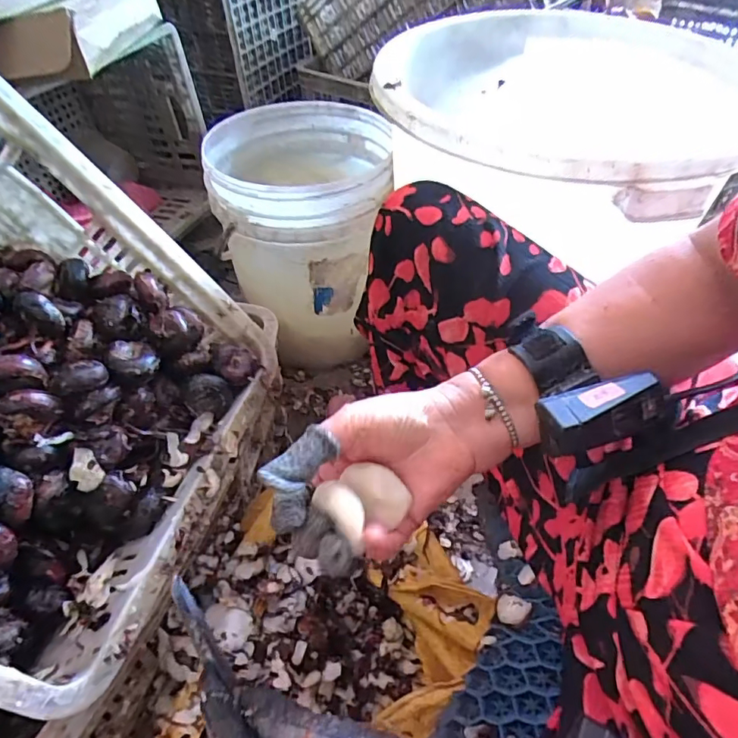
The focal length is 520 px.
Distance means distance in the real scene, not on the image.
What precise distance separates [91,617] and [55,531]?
0.098m

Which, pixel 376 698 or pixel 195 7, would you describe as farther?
pixel 195 7

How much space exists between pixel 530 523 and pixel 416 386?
212 mm

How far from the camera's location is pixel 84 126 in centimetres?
117.9

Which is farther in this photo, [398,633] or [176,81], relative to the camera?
[176,81]

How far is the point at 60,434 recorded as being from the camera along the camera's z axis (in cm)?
43.6

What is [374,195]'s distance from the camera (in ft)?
2.468

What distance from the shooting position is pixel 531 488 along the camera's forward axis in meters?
0.433

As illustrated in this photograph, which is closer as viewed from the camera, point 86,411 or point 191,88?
point 86,411

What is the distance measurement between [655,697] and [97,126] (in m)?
1.407

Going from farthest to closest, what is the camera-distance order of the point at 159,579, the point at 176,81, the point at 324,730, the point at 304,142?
1. the point at 176,81
2. the point at 304,142
3. the point at 159,579
4. the point at 324,730

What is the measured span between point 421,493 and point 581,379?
0.117 metres

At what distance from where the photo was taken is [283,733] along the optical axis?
267mm

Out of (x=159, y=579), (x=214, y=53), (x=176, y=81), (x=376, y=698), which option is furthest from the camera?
(x=214, y=53)

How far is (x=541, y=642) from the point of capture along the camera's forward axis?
375 mm

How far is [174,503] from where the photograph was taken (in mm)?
446

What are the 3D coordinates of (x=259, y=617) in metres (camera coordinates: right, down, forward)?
(-0.109, 0.247, 0.517)

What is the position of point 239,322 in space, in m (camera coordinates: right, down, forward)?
(-0.138, -0.049, 0.552)

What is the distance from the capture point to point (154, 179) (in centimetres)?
130.7

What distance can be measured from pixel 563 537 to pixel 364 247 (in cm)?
53.6

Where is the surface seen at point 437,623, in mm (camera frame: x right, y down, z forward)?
(65, 239, 490)

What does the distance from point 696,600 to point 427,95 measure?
30.91 inches
